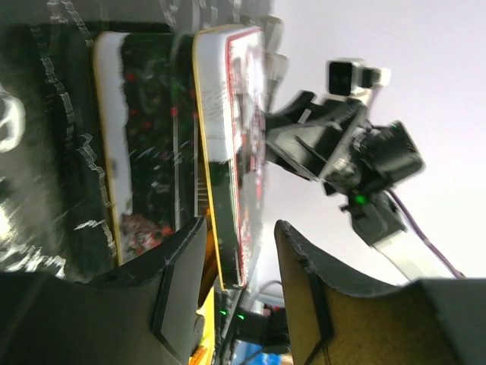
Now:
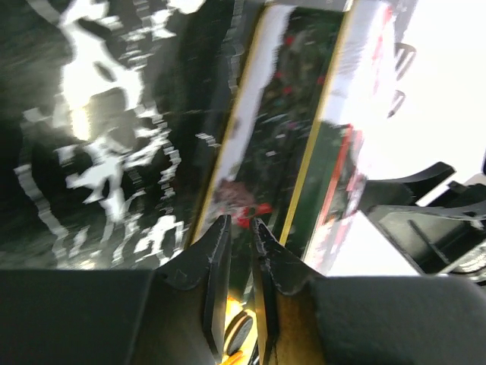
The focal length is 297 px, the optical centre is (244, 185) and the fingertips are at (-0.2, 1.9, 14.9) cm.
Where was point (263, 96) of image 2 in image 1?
[127, 135]
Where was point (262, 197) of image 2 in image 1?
[161, 222]
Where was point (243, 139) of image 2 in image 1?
[125, 176]
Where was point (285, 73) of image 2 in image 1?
[139, 109]
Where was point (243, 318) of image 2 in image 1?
[196, 317]
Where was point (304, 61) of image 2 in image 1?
[152, 95]
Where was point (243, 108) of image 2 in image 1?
[113, 148]
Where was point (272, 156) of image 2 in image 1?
[157, 186]
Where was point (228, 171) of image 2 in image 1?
[124, 206]
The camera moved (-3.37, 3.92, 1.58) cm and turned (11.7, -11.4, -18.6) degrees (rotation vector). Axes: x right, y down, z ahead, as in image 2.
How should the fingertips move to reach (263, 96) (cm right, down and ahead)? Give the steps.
Same point in image 1: (127, 135)
Lens distortion: small
Corrected for the turn = (127, 135) rotated by (-11.7, 11.4, 18.6) degrees = (203, 173)
Parallax in y = 173 − 96 = 77 px
Pixels from centre = 173 − 185 = -12 px
Depth = (focal length × move down − pixels from centre × move ahead) / parallax = (297 × 3.92 − (-12) × 1.58) / 77 = (1164.24 − (-18.96)) / 77 = 1183.2 / 77 = 15.4 cm
Right of the camera = (x − centre x) × depth / focal length = (263 − 244) × 15.4 / 297 = 1.0 cm
Down from the camera = (y − centre y) × depth / focal length = (96 − 185) × 15.4 / 297 = -4.6 cm
Offset = (right, down, depth) − fingertips = (1.0, -4.6, 15.4) − (-0.2, 1.9, 14.9) = (1.2, -6.5, 0.5) cm
Between the fingers? no
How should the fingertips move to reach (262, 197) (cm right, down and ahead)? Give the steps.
Same point in image 1: (161, 222)
Lens distortion: small
Corrected for the turn = (161, 222) rotated by (-11.7, 11.4, 18.6) degrees = (202, 263)
Parallax in y = 263 − 197 = 66 px
Pixels from centre = 263 − 185 = 78 px
Depth = (focal length × move down − pixels from centre × move ahead) / parallax = (297 × 3.92 − 78 × 1.58) / 66 = (1164.24 − 123.24) / 66 = 1041 / 66 = 15.8 cm
Right of the camera = (x − centre x) × depth / focal length = (262 − 244) × 15.8 / 297 = 1.0 cm
Down from the camera = (y − centre y) × depth / focal length = (197 − 185) × 15.8 / 297 = 0.6 cm
Offset = (right, down, depth) − fingertips = (1.0, 0.6, 15.8) − (-0.2, 1.9, 14.9) = (1.2, -1.3, 0.9) cm
Between the fingers? no
